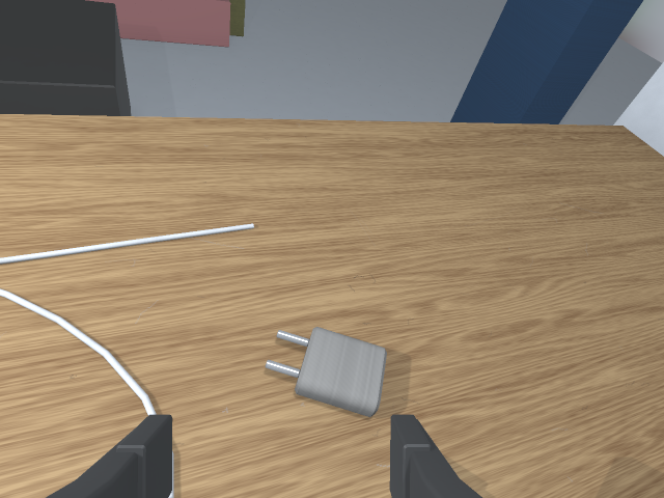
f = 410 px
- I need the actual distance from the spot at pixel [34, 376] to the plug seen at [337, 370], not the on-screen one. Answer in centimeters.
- About 14.4 cm
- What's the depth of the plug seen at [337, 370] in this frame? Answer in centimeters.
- About 21.1 cm
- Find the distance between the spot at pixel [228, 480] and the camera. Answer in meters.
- About 0.181 m
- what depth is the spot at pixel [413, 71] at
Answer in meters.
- About 2.484 m
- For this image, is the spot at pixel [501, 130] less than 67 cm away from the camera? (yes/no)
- Yes
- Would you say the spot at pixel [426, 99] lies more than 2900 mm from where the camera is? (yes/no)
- No
